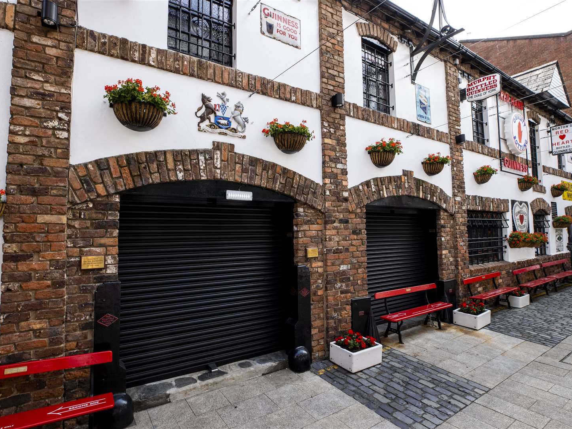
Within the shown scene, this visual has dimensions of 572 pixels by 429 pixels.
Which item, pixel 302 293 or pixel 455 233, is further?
pixel 455 233

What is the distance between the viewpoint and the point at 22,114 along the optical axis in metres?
3.06

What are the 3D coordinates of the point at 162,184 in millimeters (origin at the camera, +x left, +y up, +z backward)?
(1571, 380, -3852)

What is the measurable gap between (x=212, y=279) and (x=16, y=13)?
148 inches

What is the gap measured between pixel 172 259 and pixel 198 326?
1.05 metres

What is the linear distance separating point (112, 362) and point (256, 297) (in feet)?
7.16

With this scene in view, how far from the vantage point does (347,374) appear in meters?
4.66

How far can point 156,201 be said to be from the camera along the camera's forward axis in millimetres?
3953

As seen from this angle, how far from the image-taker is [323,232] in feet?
17.2

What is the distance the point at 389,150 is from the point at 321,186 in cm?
167

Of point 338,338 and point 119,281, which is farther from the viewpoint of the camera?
point 338,338

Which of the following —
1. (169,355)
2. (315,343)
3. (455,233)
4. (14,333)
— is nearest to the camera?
(14,333)

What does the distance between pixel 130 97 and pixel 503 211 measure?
1016 centimetres

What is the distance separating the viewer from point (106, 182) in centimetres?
346

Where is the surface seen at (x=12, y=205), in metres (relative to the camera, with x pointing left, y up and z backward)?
(2.72, 0.09, -2.97)

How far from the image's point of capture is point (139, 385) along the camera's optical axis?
3.93 meters

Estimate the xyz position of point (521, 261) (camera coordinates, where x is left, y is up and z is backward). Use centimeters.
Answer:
(-734, -148, -987)

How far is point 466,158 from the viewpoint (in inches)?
325

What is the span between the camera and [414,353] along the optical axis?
5485 millimetres

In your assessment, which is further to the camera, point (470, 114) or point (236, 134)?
point (470, 114)

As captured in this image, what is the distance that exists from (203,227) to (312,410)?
277 cm

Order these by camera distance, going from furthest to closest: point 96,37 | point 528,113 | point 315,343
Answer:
point 528,113 > point 315,343 > point 96,37

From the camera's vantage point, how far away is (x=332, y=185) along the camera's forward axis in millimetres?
5386
